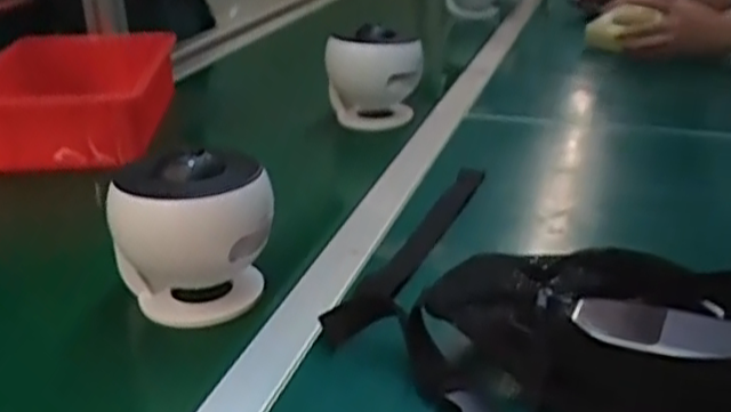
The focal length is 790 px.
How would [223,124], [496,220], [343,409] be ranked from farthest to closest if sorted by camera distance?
[223,124], [496,220], [343,409]

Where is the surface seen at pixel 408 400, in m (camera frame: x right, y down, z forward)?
(0.027, 0.121, 0.495)

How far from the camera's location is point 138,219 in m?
0.546

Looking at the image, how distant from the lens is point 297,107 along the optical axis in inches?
42.12

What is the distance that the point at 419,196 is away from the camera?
0.831 meters

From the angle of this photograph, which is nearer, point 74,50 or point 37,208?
point 37,208

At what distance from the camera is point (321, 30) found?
1.015 metres

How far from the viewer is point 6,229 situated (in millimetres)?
888

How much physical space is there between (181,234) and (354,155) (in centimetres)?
52.1

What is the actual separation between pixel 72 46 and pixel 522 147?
616mm

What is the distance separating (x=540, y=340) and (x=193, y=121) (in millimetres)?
1103

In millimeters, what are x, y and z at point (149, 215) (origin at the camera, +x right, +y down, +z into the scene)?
(-147, 6, 540)

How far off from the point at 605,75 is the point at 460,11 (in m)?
0.952

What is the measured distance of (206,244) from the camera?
54.4 centimetres

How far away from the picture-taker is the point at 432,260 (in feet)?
2.136

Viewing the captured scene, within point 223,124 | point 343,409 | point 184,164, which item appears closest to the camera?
point 343,409

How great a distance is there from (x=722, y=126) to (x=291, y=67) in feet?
2.259

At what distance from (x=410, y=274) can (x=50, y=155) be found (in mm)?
458

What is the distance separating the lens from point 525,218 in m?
0.758

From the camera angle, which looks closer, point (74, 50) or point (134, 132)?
point (134, 132)

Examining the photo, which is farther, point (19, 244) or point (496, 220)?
point (19, 244)

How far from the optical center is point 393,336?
0.529 meters

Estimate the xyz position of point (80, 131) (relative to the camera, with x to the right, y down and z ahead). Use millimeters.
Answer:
(-312, -81, 869)
